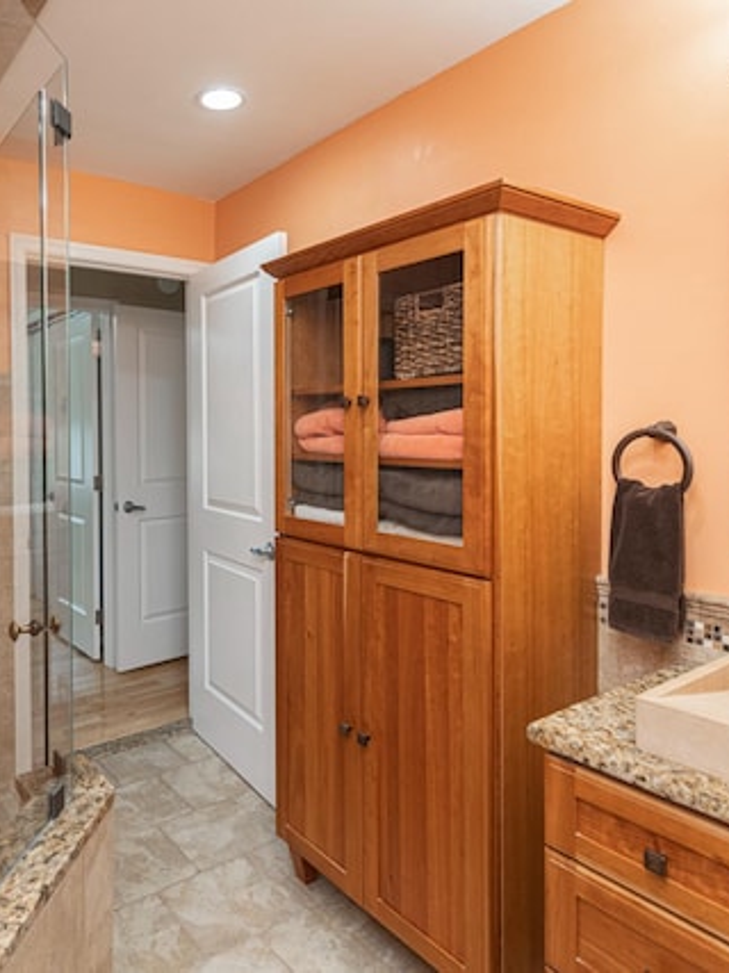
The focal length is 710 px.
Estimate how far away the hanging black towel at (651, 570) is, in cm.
149.3
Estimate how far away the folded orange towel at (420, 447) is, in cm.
165.5
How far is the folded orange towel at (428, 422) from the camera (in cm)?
163.7
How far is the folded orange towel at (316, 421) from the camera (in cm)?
199.7
